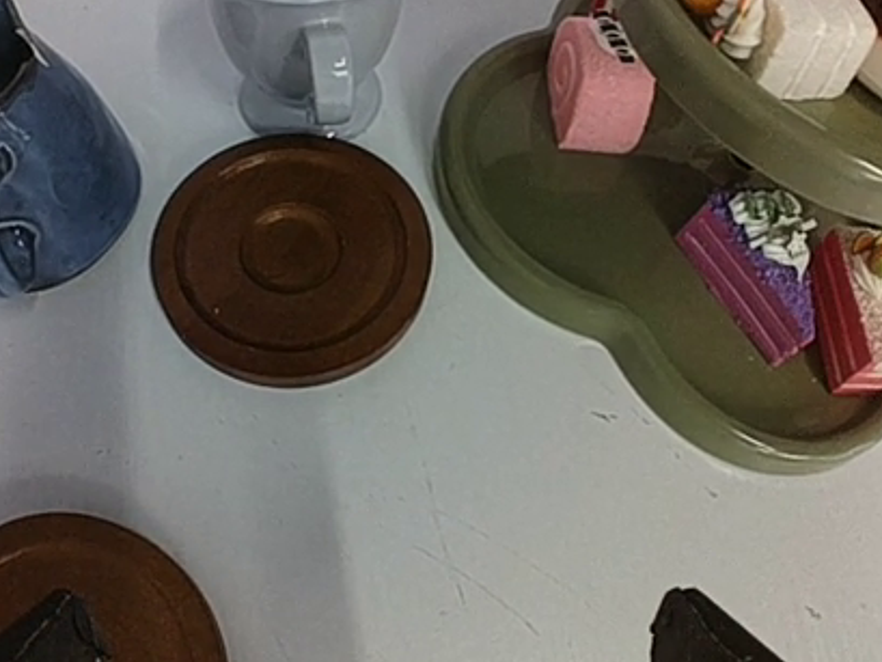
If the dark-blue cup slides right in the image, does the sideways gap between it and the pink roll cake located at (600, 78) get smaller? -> yes
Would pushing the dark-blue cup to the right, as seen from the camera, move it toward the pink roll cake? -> yes
